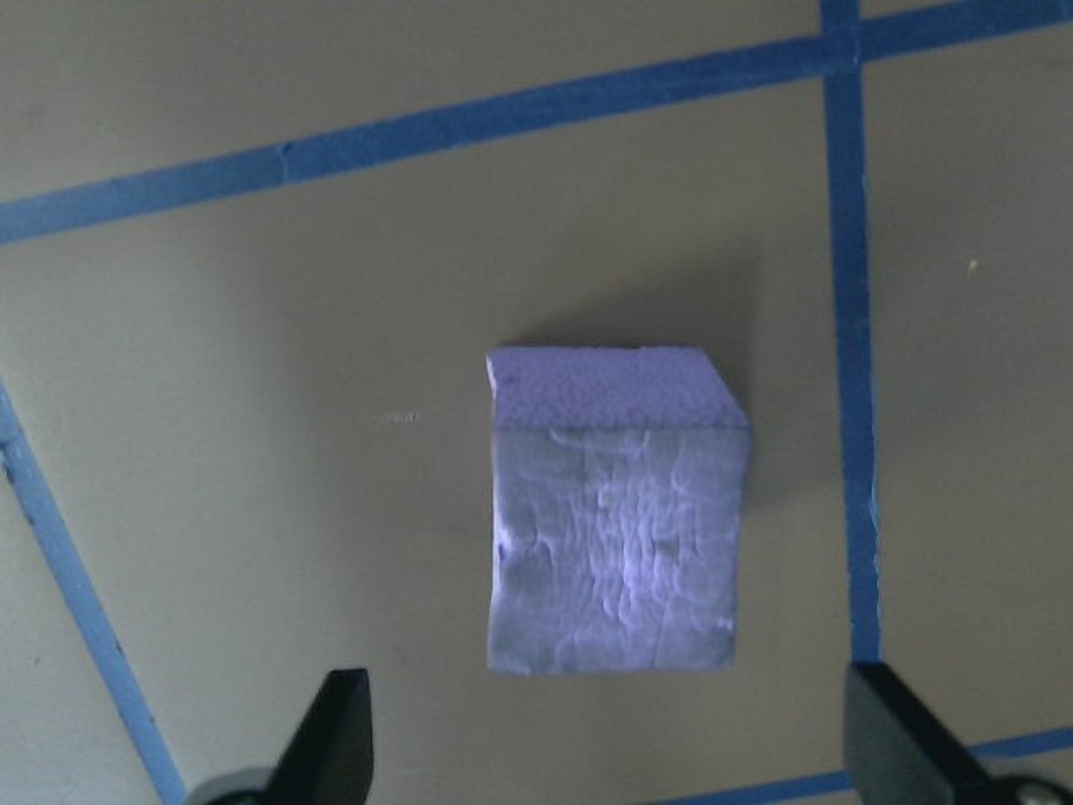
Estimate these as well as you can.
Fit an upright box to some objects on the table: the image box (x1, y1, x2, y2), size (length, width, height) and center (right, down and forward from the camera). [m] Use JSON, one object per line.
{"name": "purple foam block", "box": [488, 347, 749, 674], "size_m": [0.062, 0.056, 0.061], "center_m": [0.017, 0.022, 0.198]}

